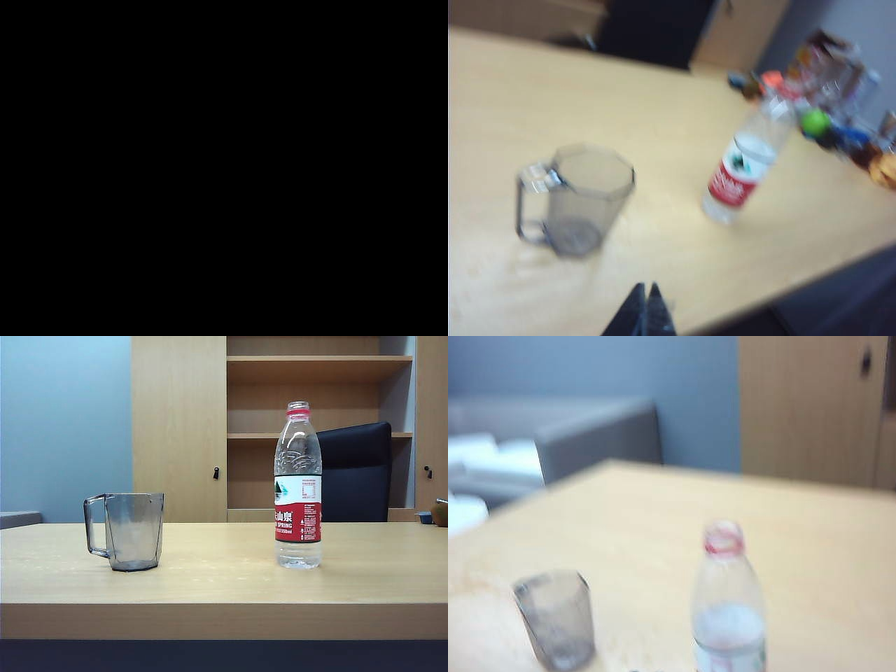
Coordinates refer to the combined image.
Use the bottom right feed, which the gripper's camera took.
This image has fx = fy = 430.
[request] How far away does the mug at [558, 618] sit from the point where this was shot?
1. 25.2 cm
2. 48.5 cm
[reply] 2
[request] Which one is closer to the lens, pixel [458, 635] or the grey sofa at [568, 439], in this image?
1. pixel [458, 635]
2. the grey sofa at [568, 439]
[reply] 1
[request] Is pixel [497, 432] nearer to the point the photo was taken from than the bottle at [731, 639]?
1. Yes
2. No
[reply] 2
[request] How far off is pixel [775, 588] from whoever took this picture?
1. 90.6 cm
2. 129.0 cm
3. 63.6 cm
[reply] 3
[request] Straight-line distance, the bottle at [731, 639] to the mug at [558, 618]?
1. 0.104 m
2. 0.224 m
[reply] 2
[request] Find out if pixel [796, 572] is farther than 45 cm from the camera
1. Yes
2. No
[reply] 1
